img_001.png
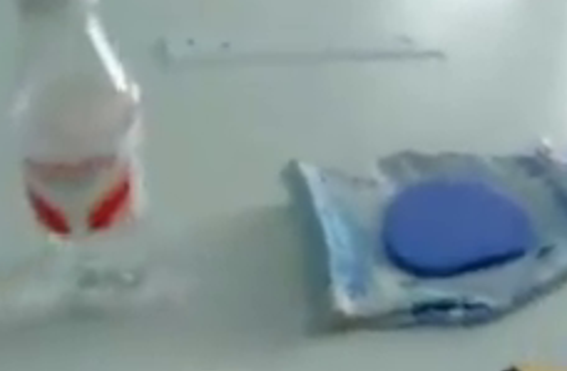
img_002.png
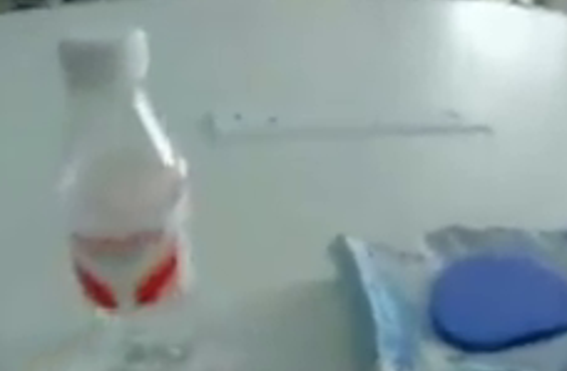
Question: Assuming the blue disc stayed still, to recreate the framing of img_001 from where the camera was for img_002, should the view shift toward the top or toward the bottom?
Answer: toward the bottom

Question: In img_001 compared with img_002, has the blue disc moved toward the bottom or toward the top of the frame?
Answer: toward the top

